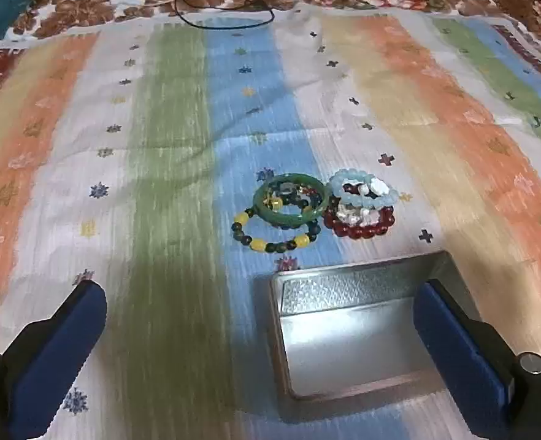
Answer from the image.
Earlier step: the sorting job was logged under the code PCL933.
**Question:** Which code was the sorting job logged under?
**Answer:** PCL933

**Question:** does the point at (437, 190) sit closer to the lens than the point at (289, 100) does
**Answer:** Yes.

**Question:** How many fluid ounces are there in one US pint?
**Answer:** One US pint is 16 US fluid ounces.

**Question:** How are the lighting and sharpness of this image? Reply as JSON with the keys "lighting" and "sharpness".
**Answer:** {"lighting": "bright", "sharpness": "slightly soft"}

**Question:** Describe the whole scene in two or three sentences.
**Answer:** A small cluster of colourful beaded bracelets lies on a cloth with pastel stripes and scattered star-like prints. An empty silver-coloured metal container sits nearby, between two dark blue gripper fingers. Part of a thin dark cord is visible at the far edge of the cloth.

**Question:** How far into the scene is the striped cloth at pixel (162, 155), counting from the camera? (Unit: metres) Roughly is fine.
**Answer:** Maybe 0.43 m.

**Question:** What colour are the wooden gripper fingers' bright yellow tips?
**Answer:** They aren't yellow; they look dark blue.

